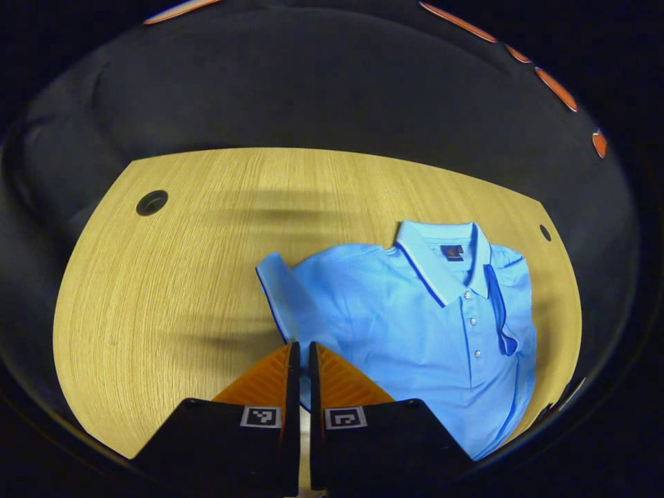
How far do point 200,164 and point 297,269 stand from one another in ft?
0.911

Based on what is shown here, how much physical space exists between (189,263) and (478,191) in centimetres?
54.1

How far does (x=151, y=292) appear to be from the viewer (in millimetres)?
183

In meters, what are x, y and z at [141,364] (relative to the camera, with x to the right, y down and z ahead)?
(-0.197, 0.141, 0.136)

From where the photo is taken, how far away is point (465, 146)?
320mm

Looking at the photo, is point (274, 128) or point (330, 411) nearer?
point (330, 411)

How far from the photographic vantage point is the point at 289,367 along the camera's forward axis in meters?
0.097

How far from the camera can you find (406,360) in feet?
0.614

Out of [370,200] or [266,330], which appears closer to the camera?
[266,330]

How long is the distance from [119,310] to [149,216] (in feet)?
0.517

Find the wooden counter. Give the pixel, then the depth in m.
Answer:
[159, 290], 0.187 m

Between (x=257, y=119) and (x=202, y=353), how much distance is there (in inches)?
14.72

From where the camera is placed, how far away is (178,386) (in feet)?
0.452

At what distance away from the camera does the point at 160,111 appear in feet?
0.709

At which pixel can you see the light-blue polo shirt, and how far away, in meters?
(416,318), 0.217 meters

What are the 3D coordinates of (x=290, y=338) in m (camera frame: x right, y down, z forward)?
(-0.026, 0.069, 0.137)

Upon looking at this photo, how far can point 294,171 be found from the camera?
322mm

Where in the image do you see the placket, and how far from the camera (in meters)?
(472,334), 0.215 meters

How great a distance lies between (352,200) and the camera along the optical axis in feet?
0.994

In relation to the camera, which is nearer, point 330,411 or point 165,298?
point 330,411
